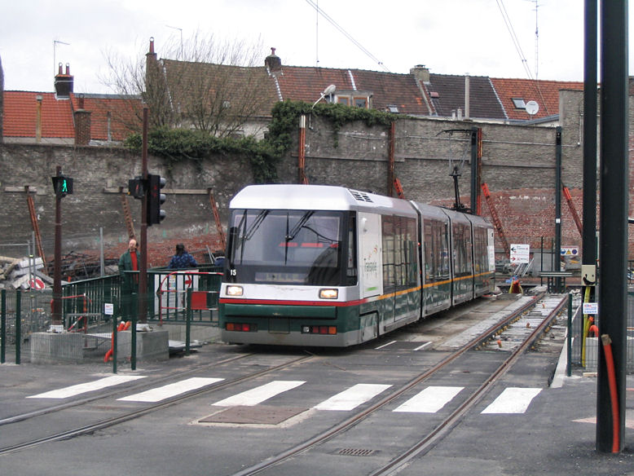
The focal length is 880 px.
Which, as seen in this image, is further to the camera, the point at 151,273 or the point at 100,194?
the point at 100,194

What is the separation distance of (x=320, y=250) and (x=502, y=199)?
103ft

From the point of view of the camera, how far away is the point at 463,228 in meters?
26.3

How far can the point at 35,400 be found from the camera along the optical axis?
1127cm

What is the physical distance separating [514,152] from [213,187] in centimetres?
1733

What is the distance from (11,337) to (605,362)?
10760 mm

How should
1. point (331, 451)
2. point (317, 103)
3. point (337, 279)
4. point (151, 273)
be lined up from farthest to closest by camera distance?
1. point (317, 103)
2. point (151, 273)
3. point (337, 279)
4. point (331, 451)

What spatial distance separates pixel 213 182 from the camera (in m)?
35.9

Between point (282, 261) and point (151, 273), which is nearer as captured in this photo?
point (282, 261)

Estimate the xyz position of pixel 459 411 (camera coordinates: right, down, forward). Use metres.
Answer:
(1.67, 2.04, 10.37)

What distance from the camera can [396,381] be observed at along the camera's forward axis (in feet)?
41.9

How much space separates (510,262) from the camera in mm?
43156

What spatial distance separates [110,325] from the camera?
14.3 meters

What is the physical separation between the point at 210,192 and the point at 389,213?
1851cm

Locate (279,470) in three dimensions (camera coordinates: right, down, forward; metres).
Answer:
(-0.32, 1.99, 7.54)

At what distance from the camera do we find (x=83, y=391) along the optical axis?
12000mm

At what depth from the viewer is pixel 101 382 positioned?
504 inches

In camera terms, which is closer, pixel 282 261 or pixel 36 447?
pixel 36 447

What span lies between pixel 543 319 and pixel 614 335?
51.4 feet

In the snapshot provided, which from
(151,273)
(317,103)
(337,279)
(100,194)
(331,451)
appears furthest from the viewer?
(317,103)

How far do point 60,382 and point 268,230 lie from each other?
4.52 m

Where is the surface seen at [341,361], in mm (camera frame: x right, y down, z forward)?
(411, 2111, 15078)

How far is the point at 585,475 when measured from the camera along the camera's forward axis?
713 cm
